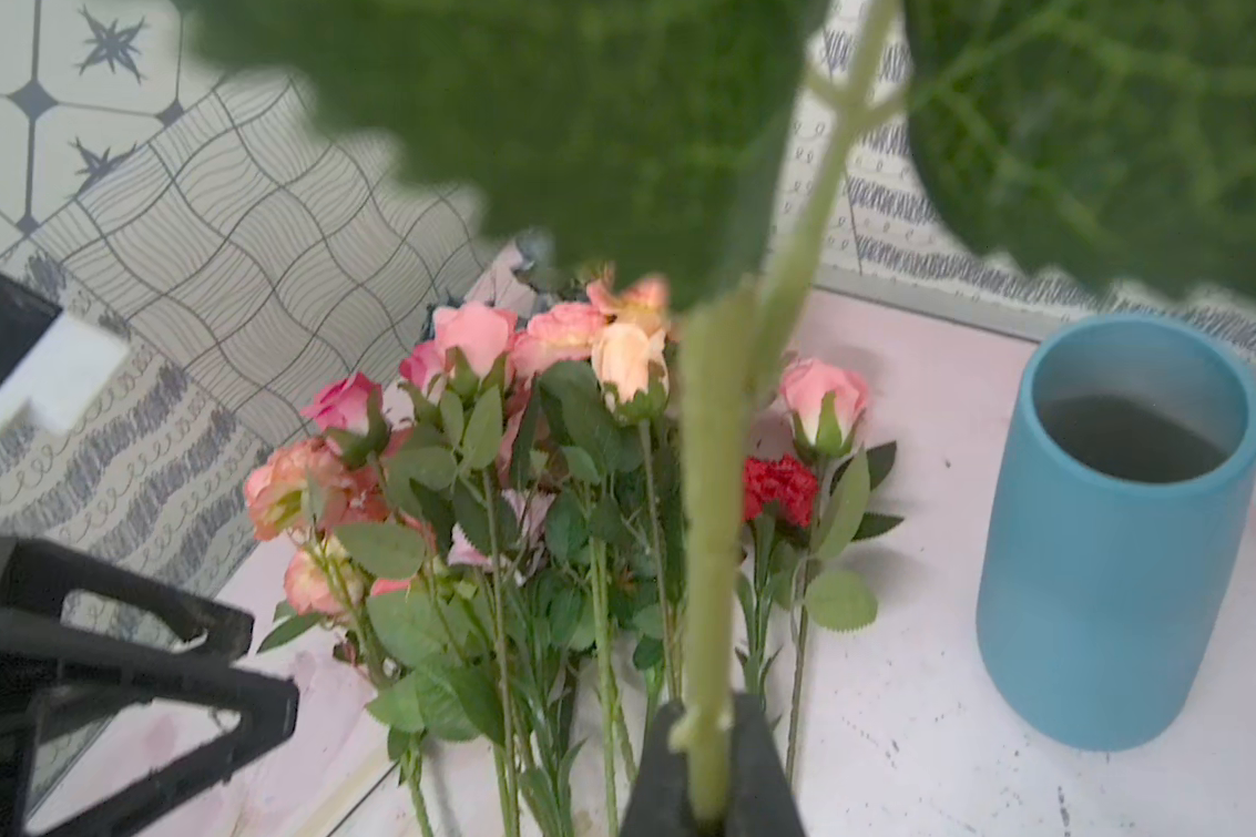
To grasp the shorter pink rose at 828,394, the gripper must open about 5 cm.
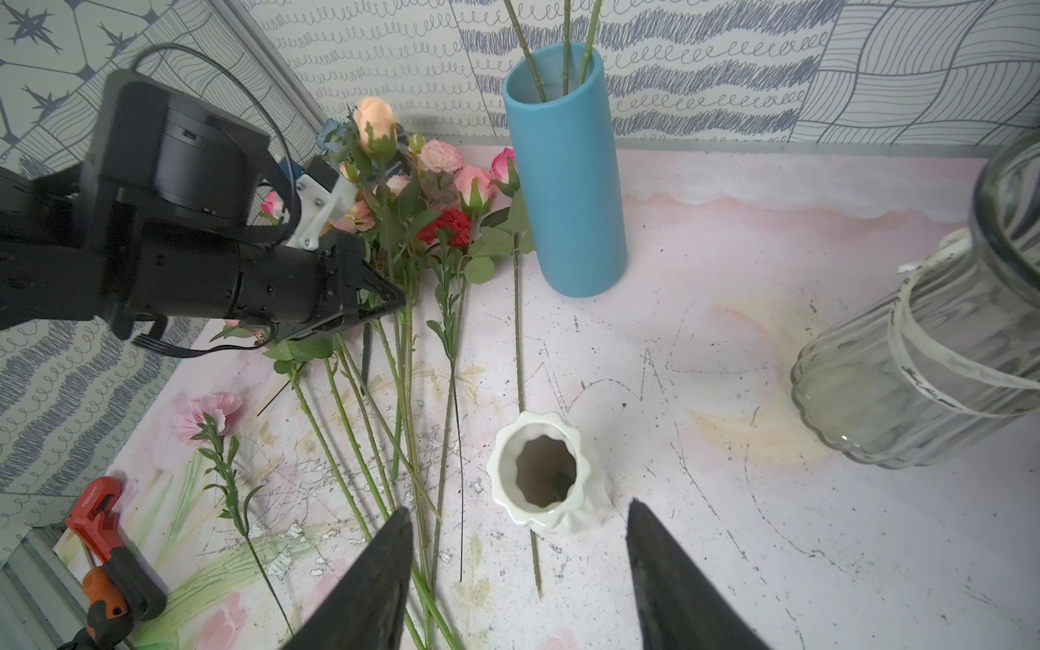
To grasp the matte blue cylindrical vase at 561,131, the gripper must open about 8 cm.
